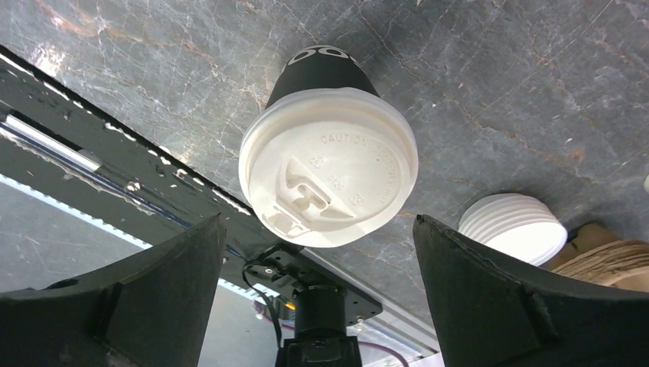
The TCP must translate sideways to align with the white lid near (330, 162), by 0.2 in right.
Ignoring sideways offset, the white lid near (330, 162) is ahead of the fingertips along the tool axis by 0.7 in.
